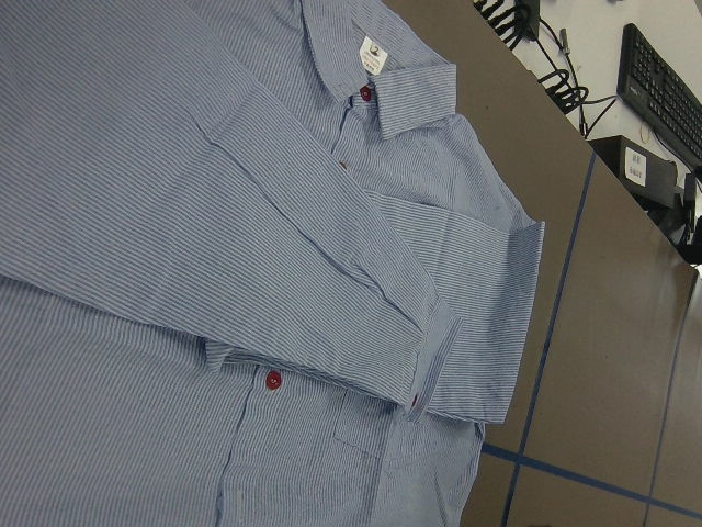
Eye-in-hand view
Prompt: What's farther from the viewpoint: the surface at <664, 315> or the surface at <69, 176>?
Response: surface at <664, 315>

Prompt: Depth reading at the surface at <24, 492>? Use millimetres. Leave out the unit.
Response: 270

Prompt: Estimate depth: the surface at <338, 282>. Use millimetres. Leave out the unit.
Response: 400

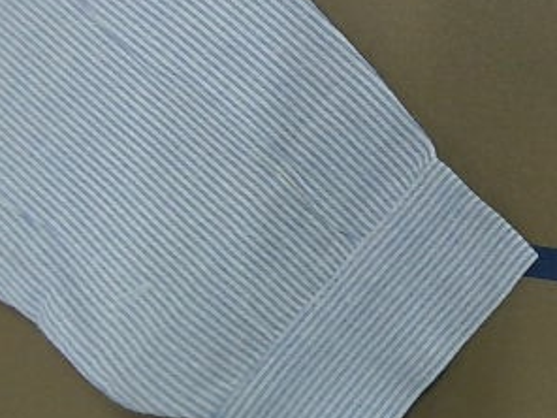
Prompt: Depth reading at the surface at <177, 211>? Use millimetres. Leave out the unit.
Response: 281

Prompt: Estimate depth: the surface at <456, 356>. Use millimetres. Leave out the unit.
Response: 265

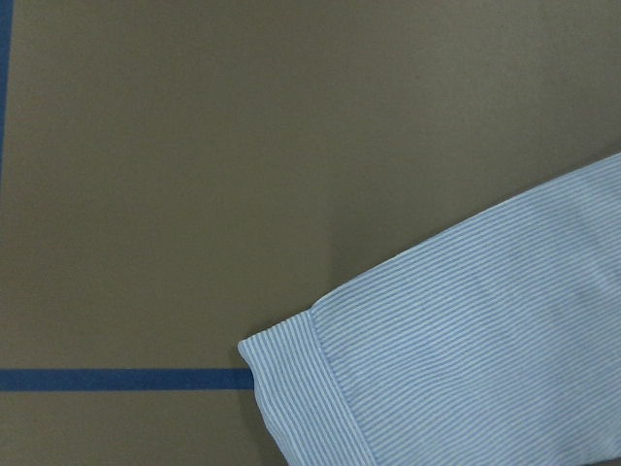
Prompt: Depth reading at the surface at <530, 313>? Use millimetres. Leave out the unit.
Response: 241

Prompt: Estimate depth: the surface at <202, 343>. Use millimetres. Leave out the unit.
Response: 216

